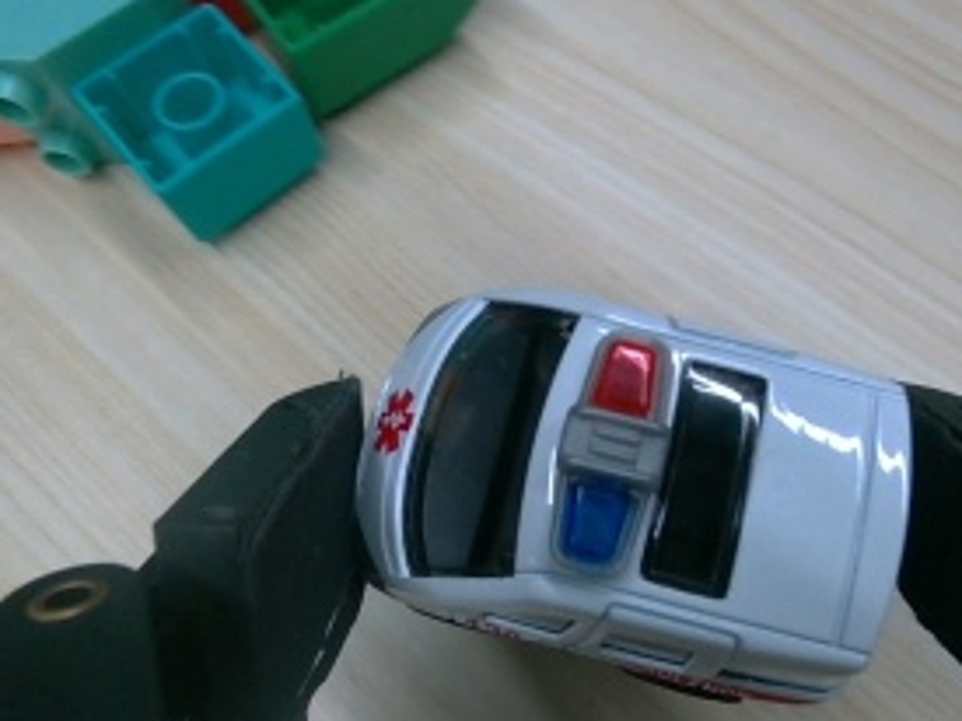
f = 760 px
Is the teal brick at x=190, y=117 farther from the camera than the white toy ambulance? Pick farther if so, closer if not.
(A) farther
(B) closer
A

If the teal brick at x=190, y=117 stays put, which way does the green brick at x=355, y=12 go to reach it, right or left?
(A) left
(B) right
A

Toward which side of the frame must the white toy ambulance be moved to get to the green brick at x=355, y=12? Pick left or right.
(A) right
(B) left
B

Can you tell me if the teal brick at x=190, y=117 is narrow enough for a gripper that opens to 2 cm?
(A) No
(B) Yes
A

